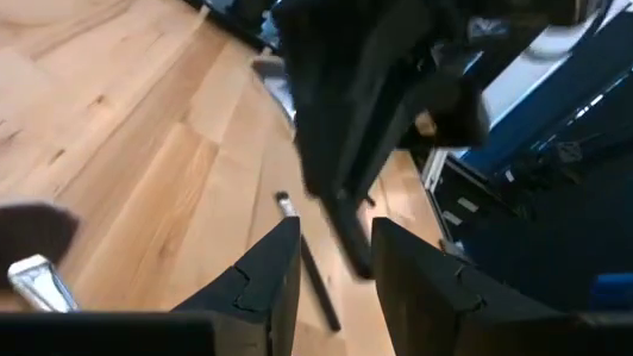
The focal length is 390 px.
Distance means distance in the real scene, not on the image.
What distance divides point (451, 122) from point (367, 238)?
0.371 ft

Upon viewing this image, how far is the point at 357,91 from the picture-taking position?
13.8 centimetres

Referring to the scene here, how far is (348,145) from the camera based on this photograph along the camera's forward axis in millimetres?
137

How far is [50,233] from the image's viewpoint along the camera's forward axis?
7.87 inches

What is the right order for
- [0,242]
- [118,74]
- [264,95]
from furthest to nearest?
[264,95] → [118,74] → [0,242]

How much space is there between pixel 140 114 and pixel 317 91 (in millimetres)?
225

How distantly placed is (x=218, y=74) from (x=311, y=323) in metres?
0.310

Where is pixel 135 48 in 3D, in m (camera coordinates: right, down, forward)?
(-0.184, -0.131, 0.380)

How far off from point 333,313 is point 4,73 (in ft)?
0.950

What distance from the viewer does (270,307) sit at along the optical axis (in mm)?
61

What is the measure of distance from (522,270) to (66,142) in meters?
2.464

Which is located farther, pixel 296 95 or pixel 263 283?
pixel 296 95

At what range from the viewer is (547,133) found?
2.426 m

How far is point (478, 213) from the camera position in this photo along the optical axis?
2.537ft

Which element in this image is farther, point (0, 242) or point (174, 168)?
point (174, 168)

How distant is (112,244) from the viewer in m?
0.219

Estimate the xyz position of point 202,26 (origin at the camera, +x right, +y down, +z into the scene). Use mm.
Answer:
(-158, -210, 524)

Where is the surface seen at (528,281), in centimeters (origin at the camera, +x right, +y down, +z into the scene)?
(118.5, 57.7, 219.2)

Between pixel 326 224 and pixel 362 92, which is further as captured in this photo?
pixel 326 224

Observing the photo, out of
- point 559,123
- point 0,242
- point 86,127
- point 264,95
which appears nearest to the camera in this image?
point 0,242

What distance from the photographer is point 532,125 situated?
2.605 meters

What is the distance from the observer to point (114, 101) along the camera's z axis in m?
0.306

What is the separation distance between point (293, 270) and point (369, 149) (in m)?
0.079
